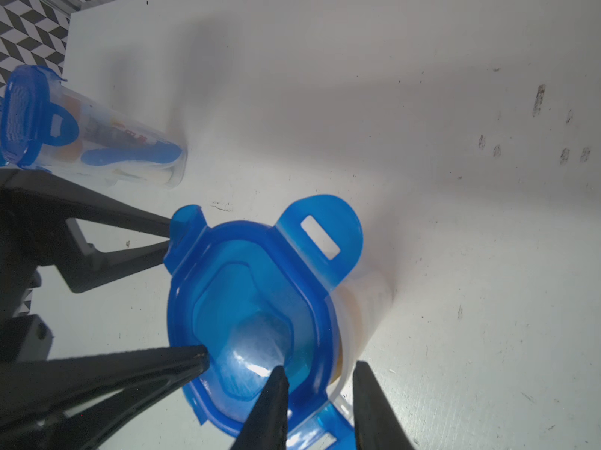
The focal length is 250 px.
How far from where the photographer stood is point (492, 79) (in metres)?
0.20

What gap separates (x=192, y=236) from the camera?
11.1cm

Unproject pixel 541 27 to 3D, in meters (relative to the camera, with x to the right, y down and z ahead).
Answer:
(0.179, -0.138, 0.188)

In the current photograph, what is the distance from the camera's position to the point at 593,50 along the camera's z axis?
0.17 m

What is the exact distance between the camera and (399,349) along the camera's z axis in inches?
8.22

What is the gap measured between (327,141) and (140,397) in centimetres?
23.3

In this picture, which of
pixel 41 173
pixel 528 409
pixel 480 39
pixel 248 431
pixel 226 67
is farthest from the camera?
pixel 226 67

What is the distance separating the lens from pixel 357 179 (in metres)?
0.24

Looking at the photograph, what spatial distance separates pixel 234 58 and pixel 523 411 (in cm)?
43.3

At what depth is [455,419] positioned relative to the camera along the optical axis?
0.19m

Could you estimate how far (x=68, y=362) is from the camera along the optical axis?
0.277ft

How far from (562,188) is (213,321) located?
23.8 cm

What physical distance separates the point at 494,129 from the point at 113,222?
0.27 metres

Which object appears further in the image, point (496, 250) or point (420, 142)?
point (420, 142)

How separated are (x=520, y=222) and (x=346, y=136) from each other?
15.5cm

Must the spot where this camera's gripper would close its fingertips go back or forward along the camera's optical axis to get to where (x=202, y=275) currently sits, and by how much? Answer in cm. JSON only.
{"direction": "forward", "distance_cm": 1.9}

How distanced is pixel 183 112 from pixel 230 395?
1.189ft

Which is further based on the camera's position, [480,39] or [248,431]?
[480,39]

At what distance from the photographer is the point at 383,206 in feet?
0.74

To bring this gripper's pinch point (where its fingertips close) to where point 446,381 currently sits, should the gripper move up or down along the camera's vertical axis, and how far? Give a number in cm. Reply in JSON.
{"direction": "down", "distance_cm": 6.1}

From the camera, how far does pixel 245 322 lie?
10.7 centimetres

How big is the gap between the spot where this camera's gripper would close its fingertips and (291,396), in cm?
0.9

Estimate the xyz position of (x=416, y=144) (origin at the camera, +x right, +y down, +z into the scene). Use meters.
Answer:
(0.102, -0.065, 0.219)

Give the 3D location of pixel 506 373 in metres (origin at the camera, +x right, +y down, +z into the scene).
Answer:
(0.150, 0.101, 0.175)

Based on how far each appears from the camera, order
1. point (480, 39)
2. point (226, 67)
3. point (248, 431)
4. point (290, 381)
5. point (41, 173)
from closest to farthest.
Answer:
point (248, 431)
point (290, 381)
point (41, 173)
point (480, 39)
point (226, 67)

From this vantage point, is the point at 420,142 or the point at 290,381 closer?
the point at 290,381

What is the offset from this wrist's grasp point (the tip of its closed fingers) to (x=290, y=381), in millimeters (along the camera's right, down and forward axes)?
(-7, 2, 3)
